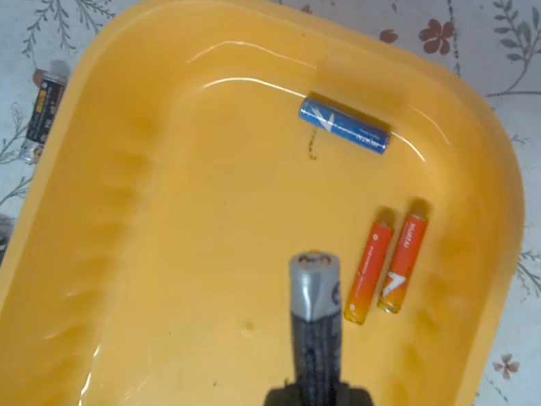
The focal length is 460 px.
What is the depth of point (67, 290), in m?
0.195
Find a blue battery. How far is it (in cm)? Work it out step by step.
Pixel: (325, 117)
Edge pixels: (300, 106), (387, 144)
Apparent size = √((387 - 300)² + (144 - 106)²) = 95 px
Physical size ≈ 4.4 cm
Depth = focal length × physical size / apparent size = 460 × 4.4 / 95 = 21.3 cm
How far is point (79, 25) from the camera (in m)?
0.239
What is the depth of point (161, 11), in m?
0.169
